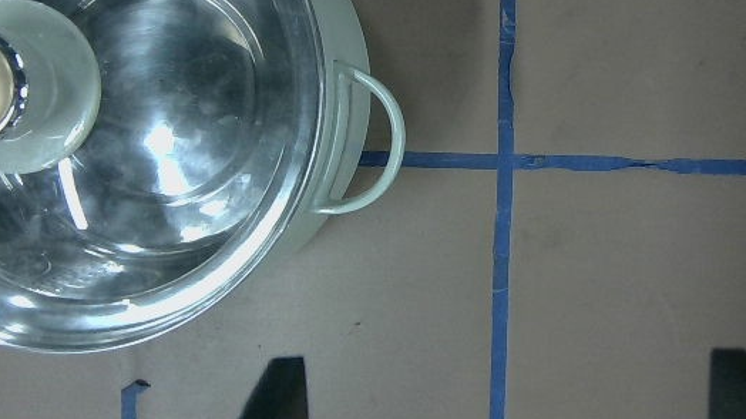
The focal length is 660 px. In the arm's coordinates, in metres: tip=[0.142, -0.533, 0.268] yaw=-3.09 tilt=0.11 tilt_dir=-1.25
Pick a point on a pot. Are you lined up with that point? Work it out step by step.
Pot: at (184, 81)
Going straight down, the gripper lands at: (487, 225)
Error right in the picture: about -0.170 m
Error up in the picture: about 0.091 m
Picture right, in the arm's axes = (cos(yaw), sin(yaw)) = (cos(-3.09), sin(-3.09)) = (-0.999, -0.052)
Picture up, in the arm's axes = (-sin(yaw), cos(yaw)) = (0.052, -0.999)
Move = error right * picture right + error up * picture up = -0.170 * (-0.999, -0.052) + 0.091 * (0.052, -0.999) = (0.175, -0.082) m
New position = tip + move = (0.142, -0.533) + (0.175, -0.082) = (0.317, -0.615) m
Length of the move = sqrt(0.175^2 + (-0.082)^2) = 0.193 m
Lined up (within 0.02 m)? 0.193 >= 0.02, so no
